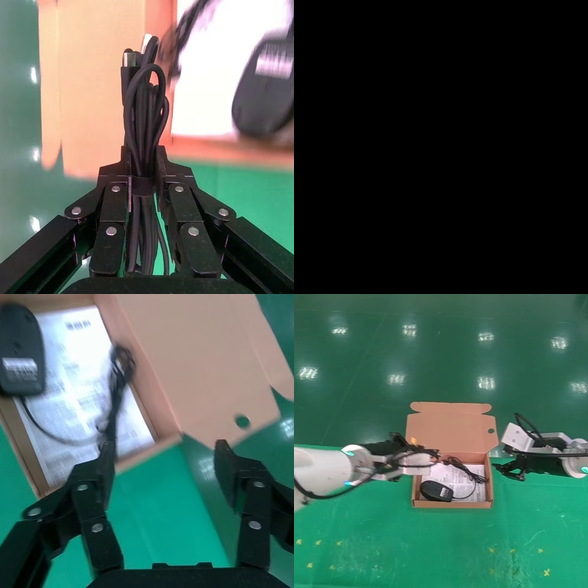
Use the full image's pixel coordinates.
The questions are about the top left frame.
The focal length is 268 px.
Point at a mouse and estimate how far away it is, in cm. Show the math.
Location: (269, 85)
Edge pixels: (253, 137), (292, 35)
Size in the image = √((292 − 253)² + (137 − 35)²) = 109 px
Actual size ≈ 9.5 cm
Depth = focal length × actual size / size in the image = 268 × 9.5 / 109 = 23.4 cm
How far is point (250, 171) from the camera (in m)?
0.285
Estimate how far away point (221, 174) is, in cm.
30.6
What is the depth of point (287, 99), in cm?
23.5
